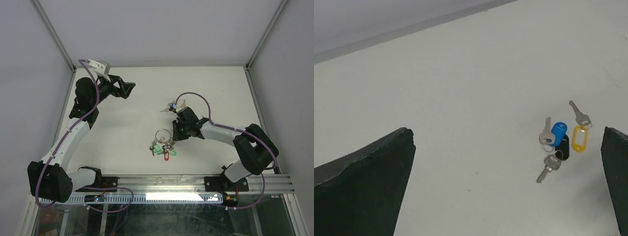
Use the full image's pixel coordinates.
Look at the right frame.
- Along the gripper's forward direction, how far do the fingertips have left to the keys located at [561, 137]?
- 19.1 cm
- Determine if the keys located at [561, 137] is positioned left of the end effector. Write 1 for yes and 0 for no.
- 0
